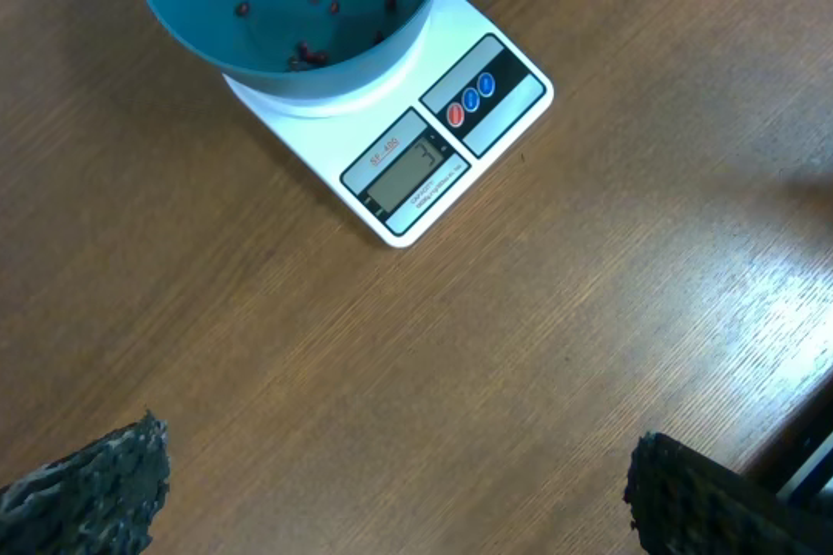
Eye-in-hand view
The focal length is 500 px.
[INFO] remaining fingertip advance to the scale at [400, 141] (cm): 26.0
